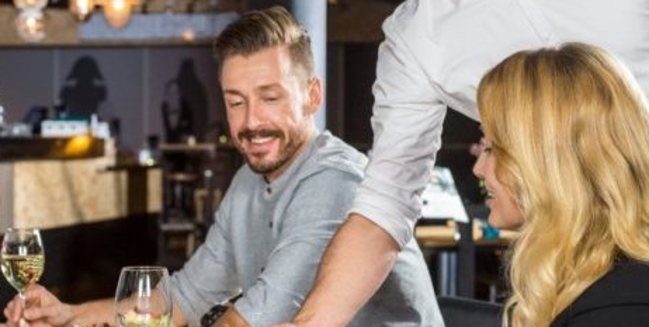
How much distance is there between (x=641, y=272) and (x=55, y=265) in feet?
27.8

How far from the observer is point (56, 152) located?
10757 millimetres

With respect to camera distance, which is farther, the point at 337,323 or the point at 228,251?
the point at 228,251

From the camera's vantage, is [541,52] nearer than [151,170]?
Yes

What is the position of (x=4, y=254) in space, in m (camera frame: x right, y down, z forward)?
(-0.63, 0.18, 2.69)

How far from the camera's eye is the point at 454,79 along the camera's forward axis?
258 centimetres

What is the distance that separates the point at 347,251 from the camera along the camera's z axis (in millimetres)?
2498

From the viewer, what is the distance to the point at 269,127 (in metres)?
2.94

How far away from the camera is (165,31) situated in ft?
58.0

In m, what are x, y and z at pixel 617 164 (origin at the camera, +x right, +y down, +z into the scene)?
(0.36, 0.00, 1.72)

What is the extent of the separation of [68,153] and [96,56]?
23.2 ft

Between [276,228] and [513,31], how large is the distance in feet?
2.33

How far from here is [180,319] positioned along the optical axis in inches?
124

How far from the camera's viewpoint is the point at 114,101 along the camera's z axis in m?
17.9

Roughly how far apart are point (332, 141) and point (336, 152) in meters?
0.08

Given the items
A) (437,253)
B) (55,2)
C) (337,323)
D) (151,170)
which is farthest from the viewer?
(55,2)

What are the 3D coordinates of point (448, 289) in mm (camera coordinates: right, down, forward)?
(613, 626, 6957)

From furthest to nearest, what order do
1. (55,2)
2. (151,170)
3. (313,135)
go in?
(55,2), (151,170), (313,135)

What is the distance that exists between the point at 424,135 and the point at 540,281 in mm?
907

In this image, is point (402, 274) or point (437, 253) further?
point (437, 253)

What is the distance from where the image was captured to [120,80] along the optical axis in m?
17.9

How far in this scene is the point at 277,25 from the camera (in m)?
2.96

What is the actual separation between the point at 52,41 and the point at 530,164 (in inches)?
642
